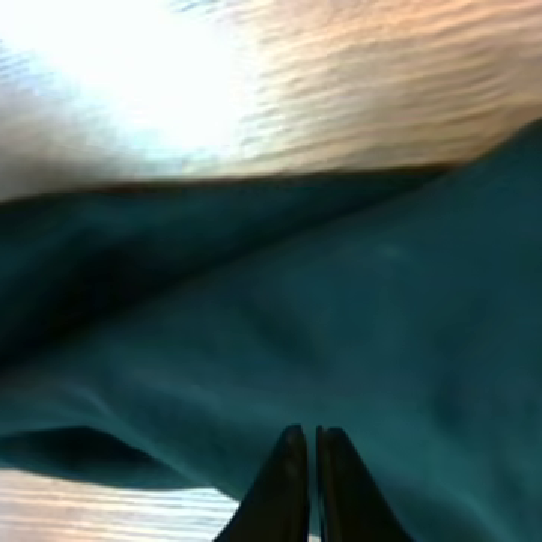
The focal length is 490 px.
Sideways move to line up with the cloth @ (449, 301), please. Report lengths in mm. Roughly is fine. 35 to the right
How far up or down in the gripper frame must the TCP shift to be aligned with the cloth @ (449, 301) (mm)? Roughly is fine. 6 up
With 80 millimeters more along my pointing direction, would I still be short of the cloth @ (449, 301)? Nope.
